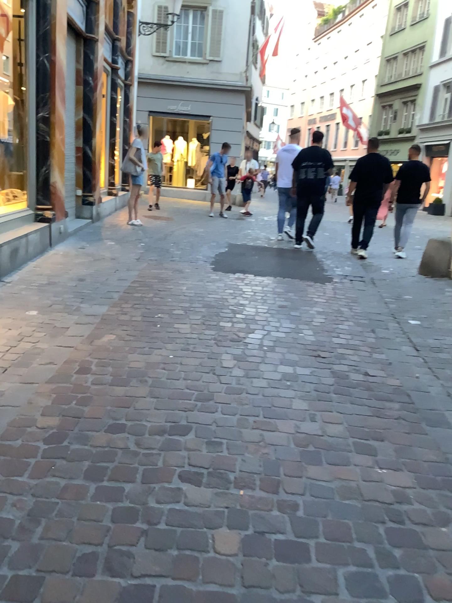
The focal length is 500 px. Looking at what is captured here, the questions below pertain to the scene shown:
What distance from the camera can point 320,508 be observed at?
1.83 metres

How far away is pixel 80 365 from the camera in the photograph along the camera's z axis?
294cm

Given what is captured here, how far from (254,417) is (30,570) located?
123 centimetres

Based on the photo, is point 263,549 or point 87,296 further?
point 87,296

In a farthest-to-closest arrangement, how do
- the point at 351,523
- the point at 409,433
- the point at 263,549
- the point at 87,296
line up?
the point at 87,296 → the point at 409,433 → the point at 351,523 → the point at 263,549

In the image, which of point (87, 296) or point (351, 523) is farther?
point (87, 296)

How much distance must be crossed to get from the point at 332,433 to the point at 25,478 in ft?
4.38

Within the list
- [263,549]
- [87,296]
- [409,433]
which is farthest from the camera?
[87,296]

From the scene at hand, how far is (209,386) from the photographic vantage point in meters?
2.76

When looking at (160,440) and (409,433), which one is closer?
(160,440)

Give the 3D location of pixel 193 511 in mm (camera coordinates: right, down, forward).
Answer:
(-113, 760, 1770)

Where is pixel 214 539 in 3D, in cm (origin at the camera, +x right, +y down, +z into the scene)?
(-4, 80, 164)

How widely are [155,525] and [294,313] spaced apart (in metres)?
2.72

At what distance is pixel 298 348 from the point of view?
342 cm

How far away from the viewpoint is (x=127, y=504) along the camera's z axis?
1.79 metres

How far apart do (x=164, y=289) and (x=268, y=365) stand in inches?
72.0

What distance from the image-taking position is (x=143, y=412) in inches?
96.0

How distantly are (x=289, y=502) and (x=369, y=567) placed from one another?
37 centimetres

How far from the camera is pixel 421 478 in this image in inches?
81.8

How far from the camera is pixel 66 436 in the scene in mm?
2199

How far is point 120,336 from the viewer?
11.2 ft

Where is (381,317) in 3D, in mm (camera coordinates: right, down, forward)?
(1353, 200, 4359)

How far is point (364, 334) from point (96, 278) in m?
2.62
